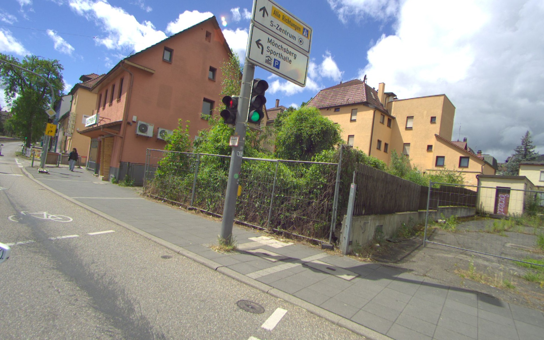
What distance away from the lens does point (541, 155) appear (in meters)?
55.3

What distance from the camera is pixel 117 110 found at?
55.8 ft

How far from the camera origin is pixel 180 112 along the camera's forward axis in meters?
17.7

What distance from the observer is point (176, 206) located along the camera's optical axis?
10.4 m

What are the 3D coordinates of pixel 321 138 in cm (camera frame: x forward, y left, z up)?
(1191, -205, 161)

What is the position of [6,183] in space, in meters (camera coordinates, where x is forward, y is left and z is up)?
(10.79, 10.29, -0.20)

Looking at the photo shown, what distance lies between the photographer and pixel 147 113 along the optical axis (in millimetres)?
16419

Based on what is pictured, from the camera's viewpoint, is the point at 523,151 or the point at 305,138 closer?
the point at 305,138

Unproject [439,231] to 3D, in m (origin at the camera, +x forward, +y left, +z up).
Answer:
(12.24, -7.26, -2.25)

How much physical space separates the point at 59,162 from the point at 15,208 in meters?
18.8

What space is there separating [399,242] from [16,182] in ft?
48.3

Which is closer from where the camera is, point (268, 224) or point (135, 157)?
point (268, 224)

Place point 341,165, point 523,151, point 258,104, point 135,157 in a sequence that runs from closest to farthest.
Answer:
point 258,104, point 341,165, point 135,157, point 523,151

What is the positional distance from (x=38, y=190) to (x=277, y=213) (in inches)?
351

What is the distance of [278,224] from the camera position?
7.64m

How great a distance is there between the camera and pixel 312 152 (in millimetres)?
12043

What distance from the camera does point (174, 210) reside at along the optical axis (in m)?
9.40

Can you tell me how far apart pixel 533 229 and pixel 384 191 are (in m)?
15.8

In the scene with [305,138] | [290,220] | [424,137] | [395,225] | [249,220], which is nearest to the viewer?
[290,220]

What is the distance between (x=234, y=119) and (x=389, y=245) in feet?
18.6

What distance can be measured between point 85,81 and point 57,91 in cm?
629

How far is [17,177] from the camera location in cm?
1311

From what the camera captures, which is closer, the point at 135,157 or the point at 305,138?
the point at 305,138
